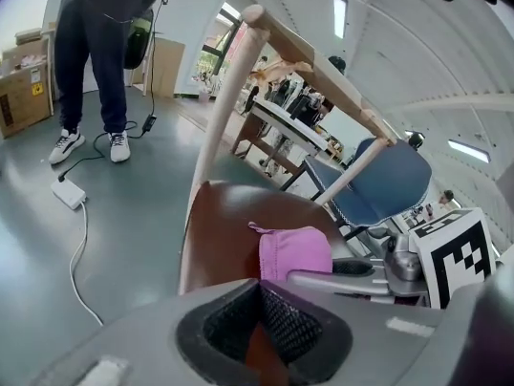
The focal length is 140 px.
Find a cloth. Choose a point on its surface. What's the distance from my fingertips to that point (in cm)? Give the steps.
Where the fingertips would meet: pixel (267, 277), depth ~ 11.0 cm
Cloth: pixel (291, 252), depth ~ 15.9 cm
Forward = object depth - fingertip depth = 15.9 - 11.0 = 4.9 cm
Right of the fingertips ~ 3.1 cm
Down from the fingertips ~ -0.5 cm
Total distance = sqrt(forward**2 + right**2 + down**2) = sqrt(4.9**2 + 3.1**2 + (-0.5)**2) = 5.8 cm
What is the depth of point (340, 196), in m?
0.522
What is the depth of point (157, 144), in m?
0.820
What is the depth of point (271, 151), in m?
1.195
